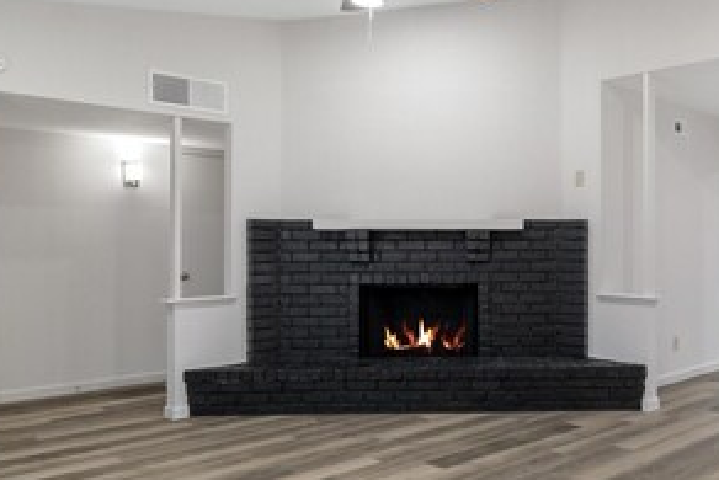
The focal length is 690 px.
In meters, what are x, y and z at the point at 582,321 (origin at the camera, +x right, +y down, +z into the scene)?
(1.67, 0.61, 4.87)

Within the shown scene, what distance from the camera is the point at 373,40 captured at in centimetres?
541

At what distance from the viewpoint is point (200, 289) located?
680 cm

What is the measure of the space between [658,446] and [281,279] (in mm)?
2995

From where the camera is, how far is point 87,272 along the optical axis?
648 cm

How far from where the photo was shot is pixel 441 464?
11.7 ft

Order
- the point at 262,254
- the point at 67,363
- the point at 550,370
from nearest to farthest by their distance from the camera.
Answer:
the point at 550,370
the point at 262,254
the point at 67,363

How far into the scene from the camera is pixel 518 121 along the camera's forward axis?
16.8 feet

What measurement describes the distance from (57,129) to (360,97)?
2512 millimetres

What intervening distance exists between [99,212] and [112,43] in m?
1.85

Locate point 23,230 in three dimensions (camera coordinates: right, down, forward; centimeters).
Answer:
(-256, -8, 624)

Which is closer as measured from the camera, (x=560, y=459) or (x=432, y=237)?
(x=560, y=459)

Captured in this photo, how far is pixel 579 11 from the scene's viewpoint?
16.0 ft

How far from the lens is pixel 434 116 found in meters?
5.29

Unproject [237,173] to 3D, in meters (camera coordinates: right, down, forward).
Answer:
(-0.84, -0.49, 5.46)

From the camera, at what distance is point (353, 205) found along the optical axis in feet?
17.9

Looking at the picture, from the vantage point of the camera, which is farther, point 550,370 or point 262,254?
point 262,254

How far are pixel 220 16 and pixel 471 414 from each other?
11.2ft

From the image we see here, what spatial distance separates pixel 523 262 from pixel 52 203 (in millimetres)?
3894

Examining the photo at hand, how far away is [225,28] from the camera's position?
17.9ft

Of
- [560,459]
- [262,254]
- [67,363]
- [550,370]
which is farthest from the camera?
[67,363]

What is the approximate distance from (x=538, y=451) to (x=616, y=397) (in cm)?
111

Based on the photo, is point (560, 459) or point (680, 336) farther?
point (680, 336)
